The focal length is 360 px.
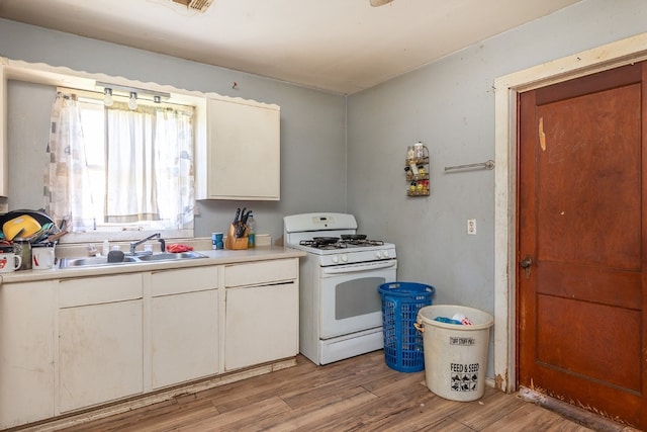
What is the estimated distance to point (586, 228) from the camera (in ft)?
6.89

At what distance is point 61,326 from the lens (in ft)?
6.40

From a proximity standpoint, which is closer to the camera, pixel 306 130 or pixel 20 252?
pixel 20 252

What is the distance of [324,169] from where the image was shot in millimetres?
3650

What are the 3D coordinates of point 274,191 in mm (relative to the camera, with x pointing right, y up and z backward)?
(-413, 204, -3035)

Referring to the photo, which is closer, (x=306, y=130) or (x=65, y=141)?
(x=65, y=141)

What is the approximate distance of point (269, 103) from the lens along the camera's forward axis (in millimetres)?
3264

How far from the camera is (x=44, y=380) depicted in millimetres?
1912

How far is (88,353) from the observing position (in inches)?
79.7

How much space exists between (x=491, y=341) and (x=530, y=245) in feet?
2.33

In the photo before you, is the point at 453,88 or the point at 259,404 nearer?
the point at 259,404

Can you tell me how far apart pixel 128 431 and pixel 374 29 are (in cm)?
283

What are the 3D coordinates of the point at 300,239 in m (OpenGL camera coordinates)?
(-0.21, -0.21, -3.28)

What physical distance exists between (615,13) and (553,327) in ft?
5.91

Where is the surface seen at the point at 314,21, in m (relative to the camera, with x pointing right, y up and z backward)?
(-0.06, 1.25, -2.31)

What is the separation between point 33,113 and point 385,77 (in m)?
2.67

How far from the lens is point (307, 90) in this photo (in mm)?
3523

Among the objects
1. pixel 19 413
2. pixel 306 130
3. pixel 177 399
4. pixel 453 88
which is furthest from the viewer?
pixel 306 130

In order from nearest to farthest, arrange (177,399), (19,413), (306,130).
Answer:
(19,413) < (177,399) < (306,130)

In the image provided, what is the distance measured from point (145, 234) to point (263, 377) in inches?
54.7

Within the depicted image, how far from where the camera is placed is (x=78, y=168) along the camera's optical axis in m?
2.50

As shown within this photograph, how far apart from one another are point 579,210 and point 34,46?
3548 mm

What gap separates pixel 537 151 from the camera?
7.52ft
